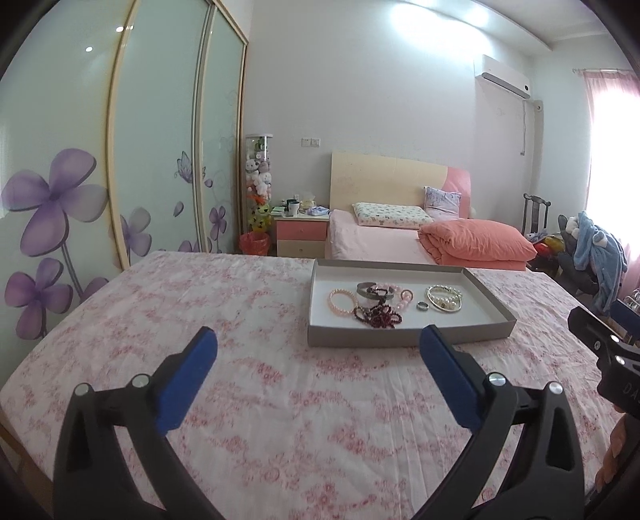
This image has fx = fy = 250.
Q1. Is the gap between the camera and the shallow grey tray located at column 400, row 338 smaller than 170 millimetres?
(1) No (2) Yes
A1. (1) No

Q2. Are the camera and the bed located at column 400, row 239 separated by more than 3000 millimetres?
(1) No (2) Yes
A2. (1) No

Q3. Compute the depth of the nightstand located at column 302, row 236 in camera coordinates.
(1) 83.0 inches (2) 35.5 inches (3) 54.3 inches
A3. (1) 83.0 inches

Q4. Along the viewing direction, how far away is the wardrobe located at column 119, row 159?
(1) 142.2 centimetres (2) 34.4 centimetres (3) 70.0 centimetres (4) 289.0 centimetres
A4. (3) 70.0 centimetres

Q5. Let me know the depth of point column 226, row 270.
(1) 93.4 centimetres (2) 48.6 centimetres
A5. (2) 48.6 centimetres

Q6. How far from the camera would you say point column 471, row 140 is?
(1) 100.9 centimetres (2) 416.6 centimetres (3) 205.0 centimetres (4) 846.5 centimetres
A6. (3) 205.0 centimetres

